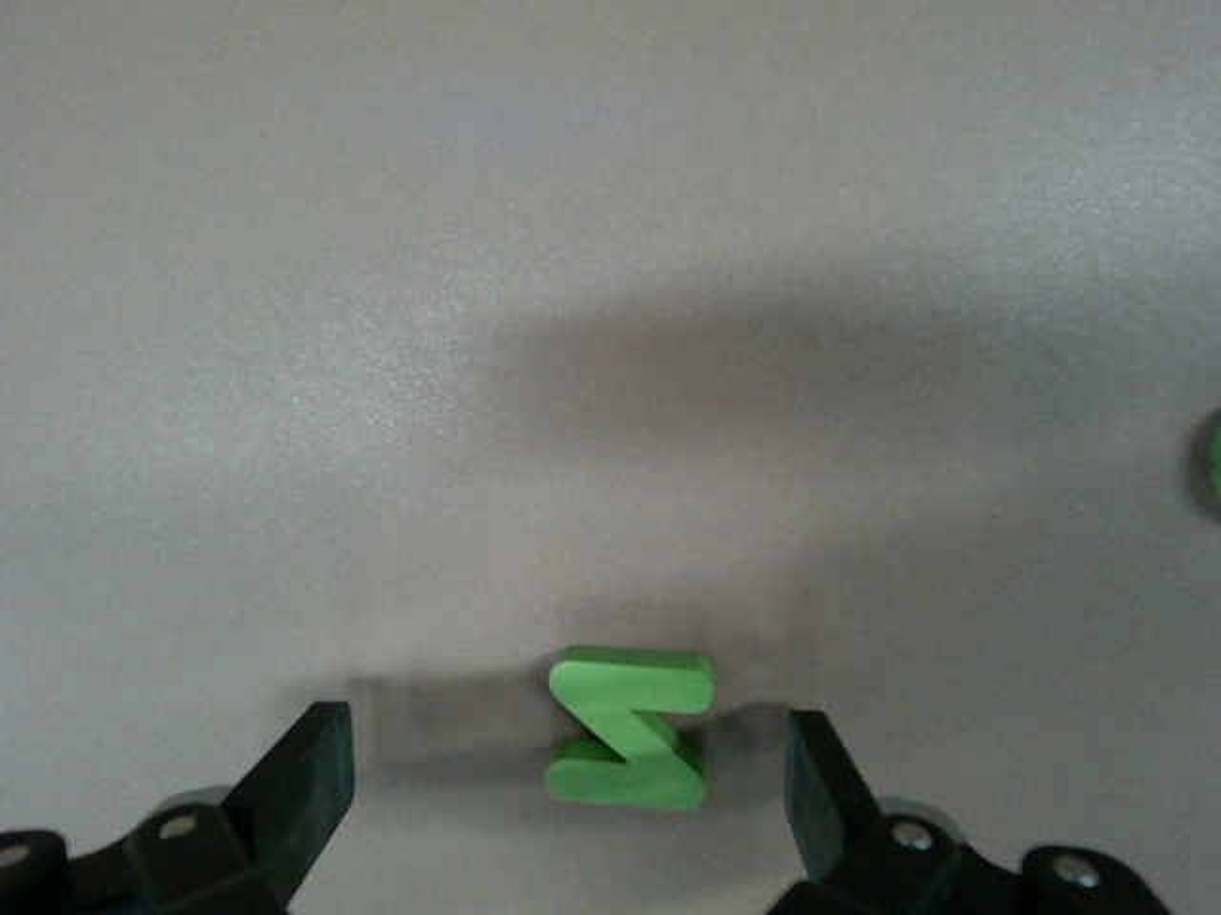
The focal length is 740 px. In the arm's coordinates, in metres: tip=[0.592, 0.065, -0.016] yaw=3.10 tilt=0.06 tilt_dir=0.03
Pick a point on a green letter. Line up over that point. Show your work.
Green letter: pixel (638, 763)
Going straight down, the gripper lands at: (570, 745)
Error right in the image: about 0.016 m
Error up in the image: about 0.003 m
Image right, in the arm's axes = (cos(yaw), sin(yaw)) = (cos(3.10), sin(3.10)) = (-0.999, 0.042)
Image up, in the arm's axes = (-sin(yaw), cos(yaw)) = (-0.042, -0.999)
Move = error right * image right + error up * image up = 0.016 * (-0.999, 0.042) + 0.003 * (-0.042, -0.999) = (-0.016, -0.002) m
Goal = tip + move = (0.592, 0.065) + (-0.016, -0.002) = (0.576, 0.063) m
Distance to move = sqrt((-0.016)^2 + (-0.002)^2) = 0.016 m
Lined up before the move (within 0.02 m)? 0.016 < 0.02, so yes
